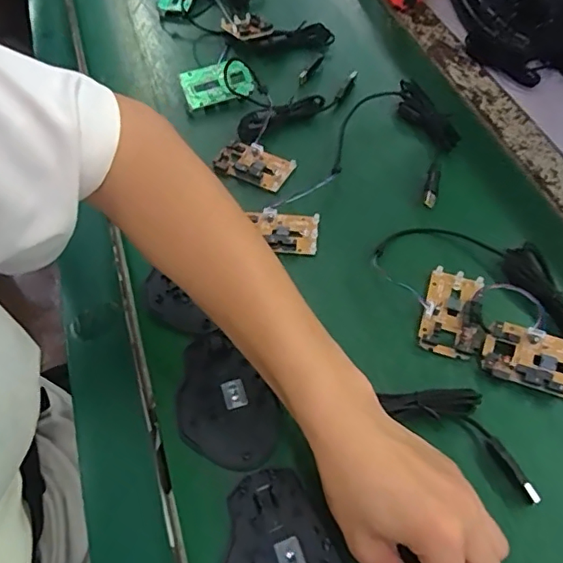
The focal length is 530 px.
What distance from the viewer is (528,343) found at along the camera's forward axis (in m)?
0.422

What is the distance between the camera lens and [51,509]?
17.65 inches

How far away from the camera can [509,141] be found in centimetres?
57.5

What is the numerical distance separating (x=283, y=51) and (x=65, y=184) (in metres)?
0.445

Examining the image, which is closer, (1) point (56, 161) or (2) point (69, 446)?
(1) point (56, 161)

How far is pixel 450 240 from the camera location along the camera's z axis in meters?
0.496

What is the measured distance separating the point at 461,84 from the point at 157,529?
0.566m

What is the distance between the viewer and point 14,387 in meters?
0.364

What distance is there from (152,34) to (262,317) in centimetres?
56.4

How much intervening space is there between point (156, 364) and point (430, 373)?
0.218 m

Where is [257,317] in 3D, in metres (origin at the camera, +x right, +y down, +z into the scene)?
(-0.015, 0.023, 0.331)

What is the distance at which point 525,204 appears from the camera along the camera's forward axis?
0.521 metres

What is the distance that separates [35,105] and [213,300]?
5.92 inches

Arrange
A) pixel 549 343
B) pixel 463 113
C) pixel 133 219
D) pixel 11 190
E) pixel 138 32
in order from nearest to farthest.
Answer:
1. pixel 11 190
2. pixel 133 219
3. pixel 549 343
4. pixel 463 113
5. pixel 138 32

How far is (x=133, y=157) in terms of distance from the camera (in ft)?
1.101

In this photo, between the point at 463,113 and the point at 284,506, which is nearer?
the point at 284,506

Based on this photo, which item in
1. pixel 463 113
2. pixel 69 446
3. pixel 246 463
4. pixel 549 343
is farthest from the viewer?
pixel 463 113

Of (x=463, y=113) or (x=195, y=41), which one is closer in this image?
(x=463, y=113)

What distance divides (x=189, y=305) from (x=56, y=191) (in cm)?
16.9

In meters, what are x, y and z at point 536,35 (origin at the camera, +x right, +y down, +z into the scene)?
(0.315, -0.304, 0.659)

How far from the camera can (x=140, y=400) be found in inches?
15.95

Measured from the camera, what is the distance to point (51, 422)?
1.691ft

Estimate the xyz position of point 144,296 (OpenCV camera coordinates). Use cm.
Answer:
(-11.6, 1.3, 45.6)
